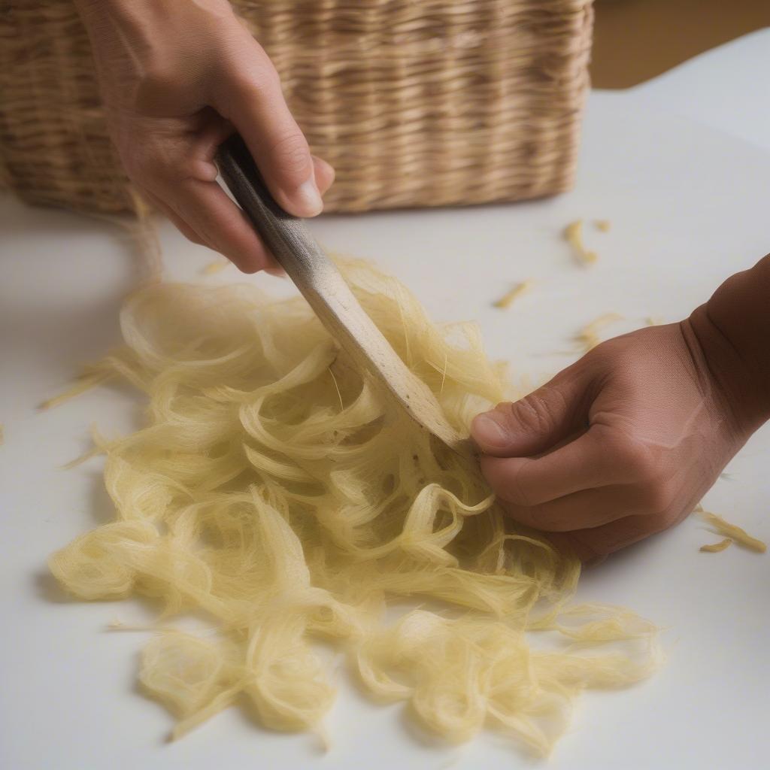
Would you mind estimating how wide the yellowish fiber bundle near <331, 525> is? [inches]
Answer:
around 9.4 in
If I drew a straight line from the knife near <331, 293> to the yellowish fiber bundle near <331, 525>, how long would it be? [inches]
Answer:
around 3.9 in
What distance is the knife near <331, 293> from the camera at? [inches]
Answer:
around 26.8 in
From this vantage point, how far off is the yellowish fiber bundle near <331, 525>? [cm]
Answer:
around 66.3 cm
